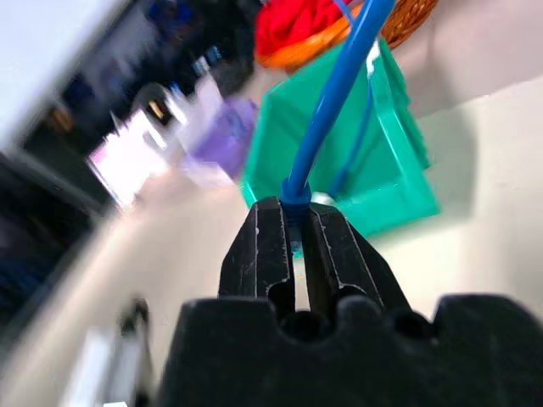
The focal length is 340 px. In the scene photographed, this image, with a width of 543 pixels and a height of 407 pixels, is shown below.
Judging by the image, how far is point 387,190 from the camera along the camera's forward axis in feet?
0.631

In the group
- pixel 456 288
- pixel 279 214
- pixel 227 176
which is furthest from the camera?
pixel 227 176

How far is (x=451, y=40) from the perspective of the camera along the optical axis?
299 millimetres

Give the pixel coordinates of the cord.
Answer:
[338, 89]

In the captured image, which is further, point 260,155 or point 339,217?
point 260,155

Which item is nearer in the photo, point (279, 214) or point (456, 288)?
point (279, 214)

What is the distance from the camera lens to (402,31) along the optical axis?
32.5cm

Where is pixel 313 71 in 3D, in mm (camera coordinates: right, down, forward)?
(40, -109, 277)

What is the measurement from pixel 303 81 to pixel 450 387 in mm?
272

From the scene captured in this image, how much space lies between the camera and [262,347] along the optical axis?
0.052m

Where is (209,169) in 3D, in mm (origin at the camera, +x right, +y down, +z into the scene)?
(-71, -44, 435)

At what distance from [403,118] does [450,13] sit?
203 millimetres

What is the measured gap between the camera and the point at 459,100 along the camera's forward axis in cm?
25.3

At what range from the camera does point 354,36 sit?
0.068 meters

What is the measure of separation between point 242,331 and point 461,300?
3.9 cm

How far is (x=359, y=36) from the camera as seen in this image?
0.067 metres

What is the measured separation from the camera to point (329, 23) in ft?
1.073

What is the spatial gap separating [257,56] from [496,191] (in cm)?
30.1
